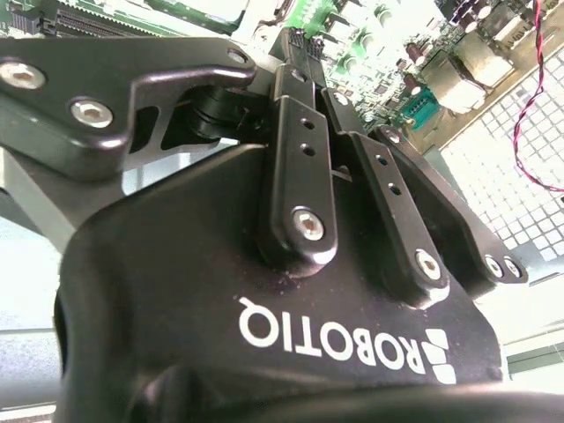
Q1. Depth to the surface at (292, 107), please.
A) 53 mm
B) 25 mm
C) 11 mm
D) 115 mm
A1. D

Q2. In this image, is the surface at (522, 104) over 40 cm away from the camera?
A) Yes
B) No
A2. B

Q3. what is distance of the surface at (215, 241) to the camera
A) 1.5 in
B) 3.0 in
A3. B

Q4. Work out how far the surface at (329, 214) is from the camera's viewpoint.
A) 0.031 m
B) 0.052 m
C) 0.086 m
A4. C

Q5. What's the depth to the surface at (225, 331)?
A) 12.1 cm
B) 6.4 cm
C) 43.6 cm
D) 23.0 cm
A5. B

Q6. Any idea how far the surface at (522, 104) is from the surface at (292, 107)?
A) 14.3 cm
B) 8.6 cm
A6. A

